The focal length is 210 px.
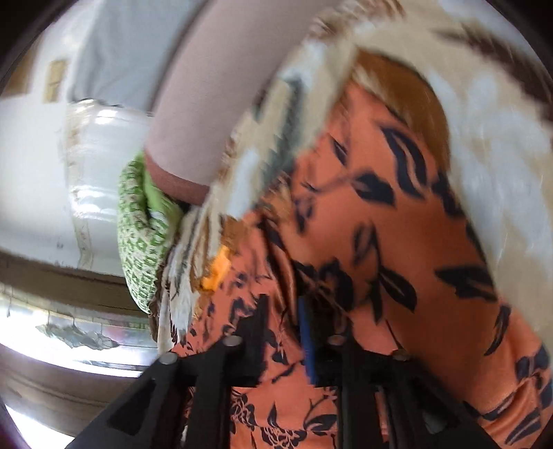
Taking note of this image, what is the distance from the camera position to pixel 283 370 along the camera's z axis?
0.139 meters

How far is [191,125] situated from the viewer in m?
0.355

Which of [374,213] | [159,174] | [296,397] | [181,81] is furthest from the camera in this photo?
[159,174]

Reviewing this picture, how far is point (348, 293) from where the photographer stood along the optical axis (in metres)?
0.106

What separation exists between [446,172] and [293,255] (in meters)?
0.116

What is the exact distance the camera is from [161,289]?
21.41 inches

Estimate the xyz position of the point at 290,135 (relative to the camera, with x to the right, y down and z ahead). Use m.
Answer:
(0.010, -0.114, 0.203)

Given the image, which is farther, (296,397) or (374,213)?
(296,397)

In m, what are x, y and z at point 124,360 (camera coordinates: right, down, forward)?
(-0.851, 0.637, 0.782)

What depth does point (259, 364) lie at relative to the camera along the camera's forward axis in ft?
0.236

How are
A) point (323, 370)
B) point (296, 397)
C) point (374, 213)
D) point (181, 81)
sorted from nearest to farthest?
1. point (323, 370)
2. point (374, 213)
3. point (296, 397)
4. point (181, 81)

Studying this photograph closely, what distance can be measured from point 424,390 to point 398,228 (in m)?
0.067

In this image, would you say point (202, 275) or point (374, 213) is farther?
point (202, 275)

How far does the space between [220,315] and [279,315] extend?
0.085 meters

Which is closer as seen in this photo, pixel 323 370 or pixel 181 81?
pixel 323 370

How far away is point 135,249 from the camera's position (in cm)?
48.7

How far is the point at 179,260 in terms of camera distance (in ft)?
1.601

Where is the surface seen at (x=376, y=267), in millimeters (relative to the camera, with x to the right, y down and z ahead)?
(44, 11, 90)

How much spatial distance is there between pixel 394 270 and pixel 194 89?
0.438 metres

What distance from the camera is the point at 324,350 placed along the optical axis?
76 mm

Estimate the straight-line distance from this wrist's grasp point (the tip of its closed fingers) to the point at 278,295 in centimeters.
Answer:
2.3

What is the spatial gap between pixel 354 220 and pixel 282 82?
10.23 inches

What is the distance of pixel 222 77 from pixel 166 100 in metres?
0.154

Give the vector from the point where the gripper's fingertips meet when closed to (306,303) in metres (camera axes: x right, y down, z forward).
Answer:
(0.012, -0.006, -0.023)

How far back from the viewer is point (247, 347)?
0.080 m

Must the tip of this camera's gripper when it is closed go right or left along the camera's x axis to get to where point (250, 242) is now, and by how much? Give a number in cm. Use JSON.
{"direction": "left", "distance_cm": 2.9}

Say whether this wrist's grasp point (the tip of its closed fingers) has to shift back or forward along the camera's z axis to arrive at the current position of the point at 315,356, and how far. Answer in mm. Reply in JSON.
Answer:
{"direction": "back", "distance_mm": 55}
